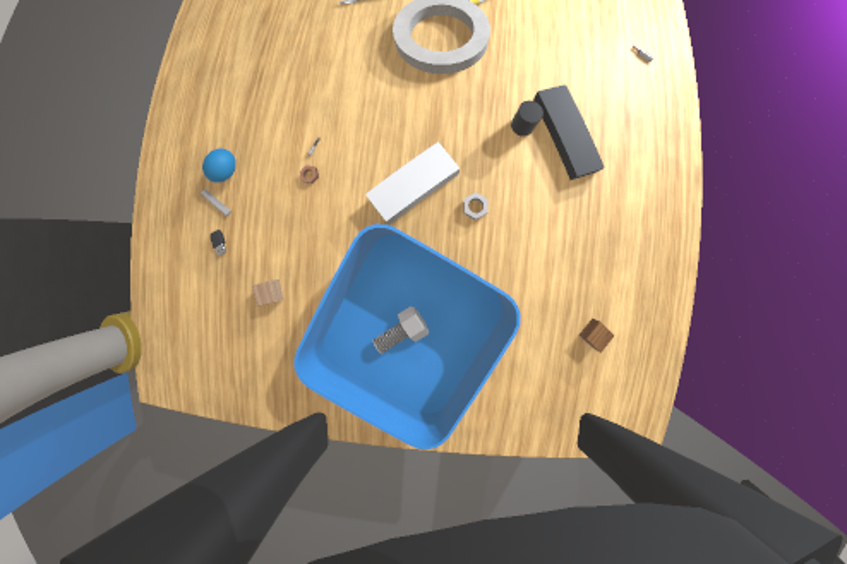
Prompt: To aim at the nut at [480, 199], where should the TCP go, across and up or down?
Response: 45 mm to the right, then 153 mm up.

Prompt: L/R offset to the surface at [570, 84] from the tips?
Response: 160 mm to the right.

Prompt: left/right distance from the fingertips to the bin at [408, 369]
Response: 34 mm to the left.

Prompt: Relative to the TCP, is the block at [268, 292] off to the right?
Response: Nope.

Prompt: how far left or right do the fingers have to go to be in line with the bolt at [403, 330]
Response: 38 mm to the left.

